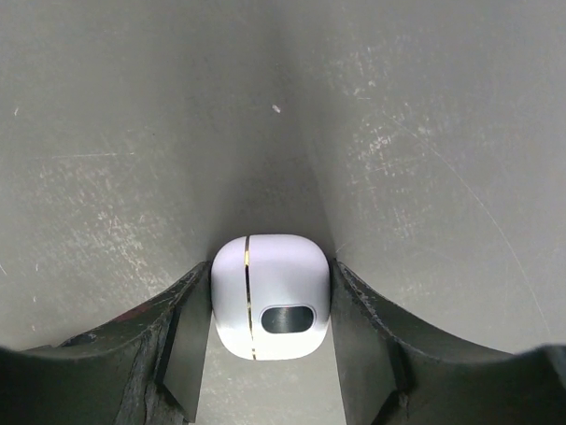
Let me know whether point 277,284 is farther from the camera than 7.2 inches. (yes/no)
no
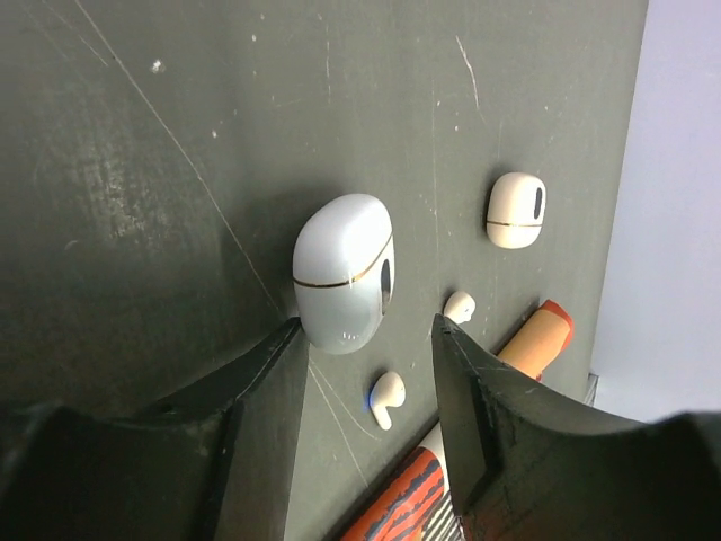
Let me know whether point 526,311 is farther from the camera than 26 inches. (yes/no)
no
